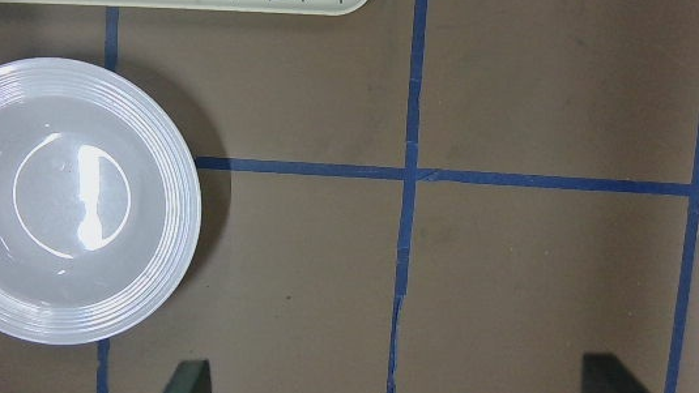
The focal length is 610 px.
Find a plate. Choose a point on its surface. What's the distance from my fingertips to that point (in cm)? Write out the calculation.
Where the fingertips would meet: at (392, 370), depth ≈ 16.0 cm
Plate: at (64, 184), depth ≈ 48.8 cm
Ahead = object depth − fingertip depth = 48.8 − 16.0 = 32.8 cm
Right of the fingertips ≈ -23.9 cm
Down from the fingertips ≈ -3.1 cm
Distance = √(ahead² + right² + down²) = √(32.8² + (-23.9)² + (-3.1)²) = 40.7 cm
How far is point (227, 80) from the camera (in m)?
0.486
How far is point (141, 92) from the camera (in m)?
0.454
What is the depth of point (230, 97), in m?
0.488
